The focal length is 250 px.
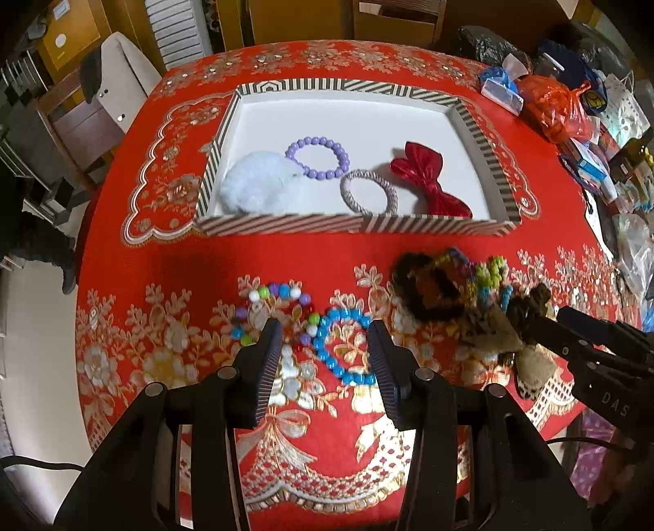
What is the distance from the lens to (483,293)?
0.691 feet

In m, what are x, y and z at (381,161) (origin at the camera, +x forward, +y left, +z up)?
(0.261, -0.064, 0.119)

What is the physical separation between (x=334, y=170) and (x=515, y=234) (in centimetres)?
23.2

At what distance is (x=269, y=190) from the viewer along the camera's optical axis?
19.2 cm

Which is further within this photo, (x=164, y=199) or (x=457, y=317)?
(x=164, y=199)

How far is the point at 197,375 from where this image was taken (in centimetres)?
18.0

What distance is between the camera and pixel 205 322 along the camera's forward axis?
19.6 cm

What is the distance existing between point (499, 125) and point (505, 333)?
0.390 meters

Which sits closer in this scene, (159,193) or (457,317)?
(457,317)

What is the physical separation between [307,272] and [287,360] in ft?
0.249

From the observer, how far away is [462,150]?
0.921 feet

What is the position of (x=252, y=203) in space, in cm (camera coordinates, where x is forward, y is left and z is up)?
(18.7, 5.6, 5.1)

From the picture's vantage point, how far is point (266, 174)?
19.5 cm

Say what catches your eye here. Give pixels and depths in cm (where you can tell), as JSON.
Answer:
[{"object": "white pom-pom", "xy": [257, 186], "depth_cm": 18.8}, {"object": "red bow", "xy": [429, 179], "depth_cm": 23.2}, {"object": "grey hair tie", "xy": [368, 191]}, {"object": "striped box", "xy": [351, 225], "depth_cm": 21.2}, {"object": "multicoloured bead bracelet", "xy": [278, 306]}, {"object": "blue bead bracelet", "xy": [343, 347]}]

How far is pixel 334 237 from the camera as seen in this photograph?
0.228 metres

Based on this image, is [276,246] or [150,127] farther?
[150,127]

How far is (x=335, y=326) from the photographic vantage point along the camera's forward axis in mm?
201

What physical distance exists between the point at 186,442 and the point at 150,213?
239 millimetres
